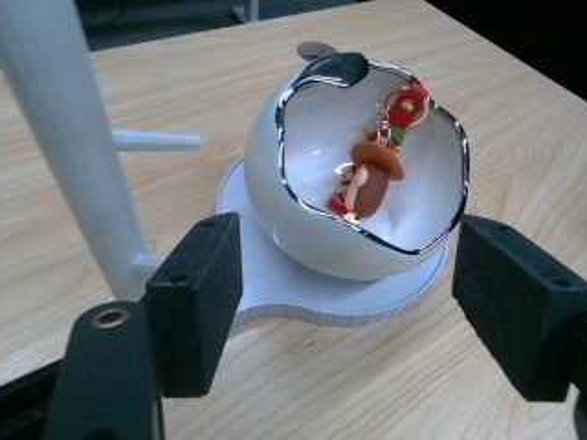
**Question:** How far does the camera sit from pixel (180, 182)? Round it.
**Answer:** 30 centimeters

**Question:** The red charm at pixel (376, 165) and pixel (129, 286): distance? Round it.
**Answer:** 16 centimeters

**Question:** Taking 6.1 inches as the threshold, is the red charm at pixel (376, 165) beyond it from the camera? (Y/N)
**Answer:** Y

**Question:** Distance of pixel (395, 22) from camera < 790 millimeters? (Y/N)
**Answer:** Y

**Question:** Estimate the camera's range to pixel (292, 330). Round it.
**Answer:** 24 centimeters

